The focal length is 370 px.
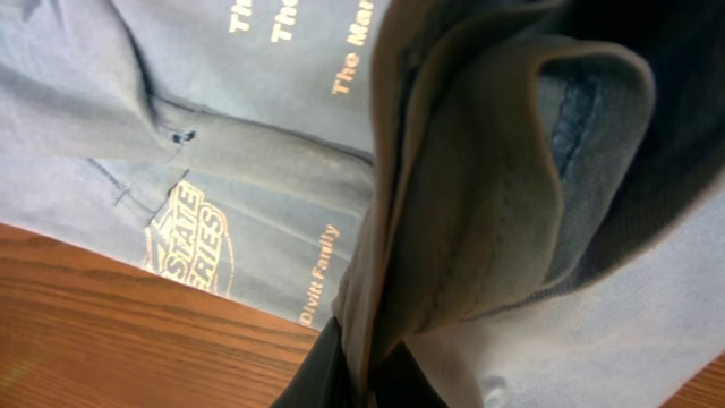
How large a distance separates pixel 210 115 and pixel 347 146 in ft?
0.228

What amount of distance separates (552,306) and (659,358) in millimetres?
65

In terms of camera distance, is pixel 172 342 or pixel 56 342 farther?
pixel 56 342

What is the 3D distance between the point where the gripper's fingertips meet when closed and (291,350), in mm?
148

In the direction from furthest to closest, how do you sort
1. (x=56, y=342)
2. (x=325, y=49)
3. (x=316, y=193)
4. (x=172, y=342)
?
(x=56, y=342) → (x=172, y=342) → (x=316, y=193) → (x=325, y=49)

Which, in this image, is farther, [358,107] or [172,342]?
[172,342]

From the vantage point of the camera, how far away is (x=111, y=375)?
0.263 metres

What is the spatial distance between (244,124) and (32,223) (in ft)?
0.542

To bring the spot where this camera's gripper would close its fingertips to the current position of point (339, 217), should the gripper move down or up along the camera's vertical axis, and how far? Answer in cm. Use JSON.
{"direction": "up", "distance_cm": 2.7}

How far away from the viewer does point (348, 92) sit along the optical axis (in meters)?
0.168

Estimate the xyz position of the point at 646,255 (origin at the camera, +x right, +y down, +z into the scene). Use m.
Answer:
(0.127, 0.023, 0.161)

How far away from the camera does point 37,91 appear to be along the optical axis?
18.5 cm

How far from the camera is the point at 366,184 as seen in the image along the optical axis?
180mm

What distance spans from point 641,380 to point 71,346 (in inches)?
14.10

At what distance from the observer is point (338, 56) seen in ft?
0.536

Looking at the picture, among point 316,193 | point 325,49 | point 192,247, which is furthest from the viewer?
point 192,247

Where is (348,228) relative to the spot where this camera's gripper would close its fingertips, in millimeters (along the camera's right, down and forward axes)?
(-5, -21, 97)

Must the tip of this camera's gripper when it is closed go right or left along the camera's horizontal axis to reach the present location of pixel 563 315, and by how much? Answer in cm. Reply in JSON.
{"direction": "right", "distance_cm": 9.8}

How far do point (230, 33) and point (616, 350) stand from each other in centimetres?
24.2

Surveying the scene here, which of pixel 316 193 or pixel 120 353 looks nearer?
pixel 316 193

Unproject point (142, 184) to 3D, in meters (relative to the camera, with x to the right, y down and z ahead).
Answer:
(-0.122, -0.010, 0.206)

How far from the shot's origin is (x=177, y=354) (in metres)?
0.244

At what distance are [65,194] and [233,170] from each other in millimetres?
118

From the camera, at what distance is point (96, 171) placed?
8.11 inches

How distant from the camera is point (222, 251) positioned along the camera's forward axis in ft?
0.690

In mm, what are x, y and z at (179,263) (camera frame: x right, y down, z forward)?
(-107, 36, 218)

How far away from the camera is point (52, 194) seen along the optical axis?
0.718ft
